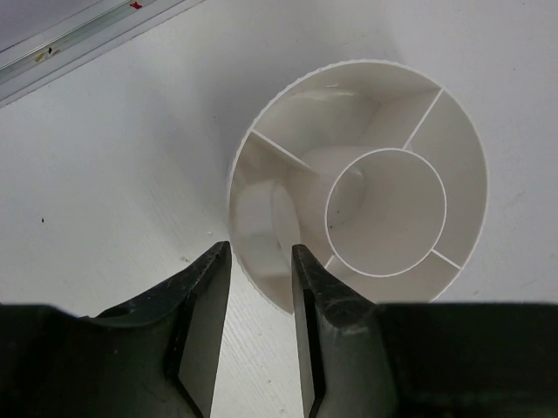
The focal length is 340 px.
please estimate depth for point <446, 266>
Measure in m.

Roughly 0.203 meters

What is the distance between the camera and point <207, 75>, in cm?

Roughly 24.7 centimeters

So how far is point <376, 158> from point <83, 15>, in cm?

Roughly 25.3 centimeters

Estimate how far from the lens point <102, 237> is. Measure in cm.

Roughly 25.8 centimeters

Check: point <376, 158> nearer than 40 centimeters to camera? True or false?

True

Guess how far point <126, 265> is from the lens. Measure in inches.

Roughly 10.4 inches

